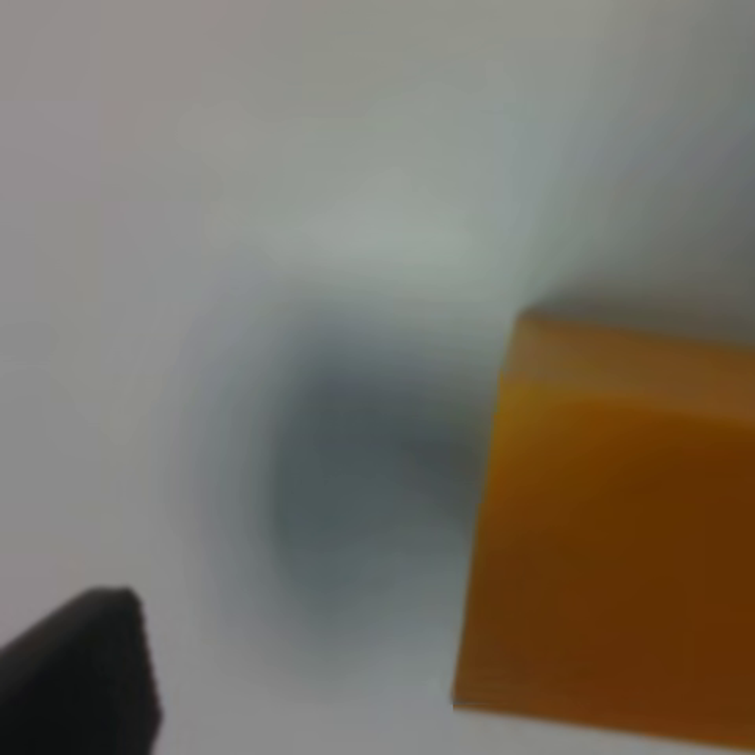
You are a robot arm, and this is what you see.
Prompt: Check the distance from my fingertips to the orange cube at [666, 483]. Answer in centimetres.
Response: 3.5 cm

